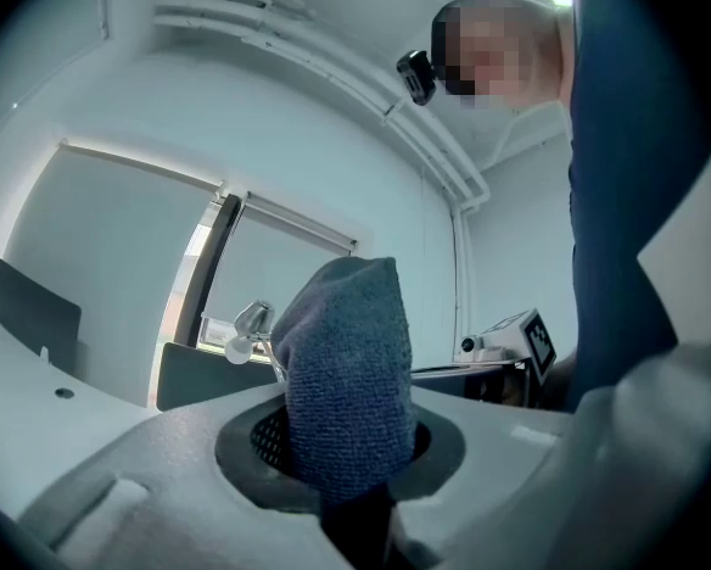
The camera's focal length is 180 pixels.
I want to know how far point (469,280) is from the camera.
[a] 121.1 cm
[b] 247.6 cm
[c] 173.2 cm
c
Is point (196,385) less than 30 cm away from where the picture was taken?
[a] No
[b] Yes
a
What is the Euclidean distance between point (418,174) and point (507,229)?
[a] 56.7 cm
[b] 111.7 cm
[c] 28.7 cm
b
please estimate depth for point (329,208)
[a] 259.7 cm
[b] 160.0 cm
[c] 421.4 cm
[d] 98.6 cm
d
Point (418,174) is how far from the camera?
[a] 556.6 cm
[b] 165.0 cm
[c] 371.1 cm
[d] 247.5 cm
b
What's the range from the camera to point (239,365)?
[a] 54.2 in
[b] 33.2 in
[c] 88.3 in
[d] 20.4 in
d
